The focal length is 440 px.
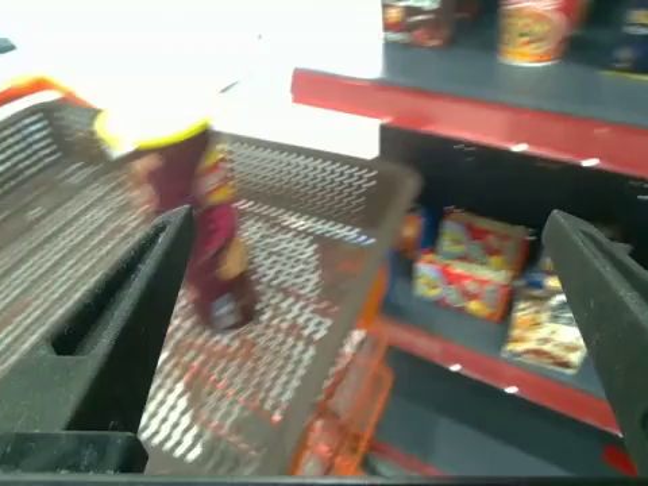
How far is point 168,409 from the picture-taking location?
1.242 feet

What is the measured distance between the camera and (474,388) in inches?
38.50

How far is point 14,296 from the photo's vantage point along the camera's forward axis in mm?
487

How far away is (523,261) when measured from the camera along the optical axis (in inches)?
28.57

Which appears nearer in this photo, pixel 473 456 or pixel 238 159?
pixel 238 159

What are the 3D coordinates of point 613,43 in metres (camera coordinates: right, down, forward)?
(0.316, -0.217, 0.474)

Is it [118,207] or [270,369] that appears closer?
[270,369]

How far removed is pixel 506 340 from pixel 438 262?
17.0cm

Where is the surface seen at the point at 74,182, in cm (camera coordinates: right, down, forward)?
(-33.2, -8.0, 60.1)

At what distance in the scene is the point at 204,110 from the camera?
291 millimetres

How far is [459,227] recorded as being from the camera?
0.77 m

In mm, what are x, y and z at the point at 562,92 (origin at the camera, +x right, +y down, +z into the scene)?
(255, -161, 467)

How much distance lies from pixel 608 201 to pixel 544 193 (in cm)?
8.7

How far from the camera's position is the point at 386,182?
18.64 inches

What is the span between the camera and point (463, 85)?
49.4 centimetres

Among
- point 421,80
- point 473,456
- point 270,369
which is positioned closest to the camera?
point 270,369

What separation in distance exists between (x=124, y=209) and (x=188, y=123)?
1.104 feet

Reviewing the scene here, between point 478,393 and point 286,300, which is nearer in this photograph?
point 286,300

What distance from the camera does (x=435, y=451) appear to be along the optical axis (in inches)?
35.59

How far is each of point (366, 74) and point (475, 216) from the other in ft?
1.15

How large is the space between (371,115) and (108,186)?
0.36m

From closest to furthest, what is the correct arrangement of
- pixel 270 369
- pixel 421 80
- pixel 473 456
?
pixel 270 369, pixel 421 80, pixel 473 456

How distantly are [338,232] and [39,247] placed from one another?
0.35 meters
